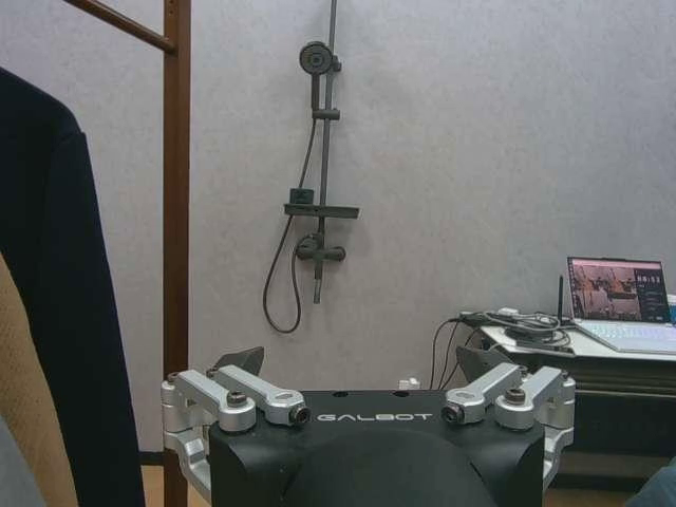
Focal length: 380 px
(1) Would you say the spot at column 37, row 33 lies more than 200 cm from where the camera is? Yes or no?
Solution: no
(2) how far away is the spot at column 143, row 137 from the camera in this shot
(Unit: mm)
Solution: roughly 1395 mm
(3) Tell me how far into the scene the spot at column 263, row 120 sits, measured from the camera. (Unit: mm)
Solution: roughly 1389 mm
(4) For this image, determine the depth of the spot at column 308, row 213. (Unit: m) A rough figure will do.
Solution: roughly 1.34 m
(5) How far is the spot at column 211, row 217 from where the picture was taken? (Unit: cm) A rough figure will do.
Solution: roughly 143 cm
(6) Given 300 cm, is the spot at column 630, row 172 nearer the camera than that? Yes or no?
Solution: yes
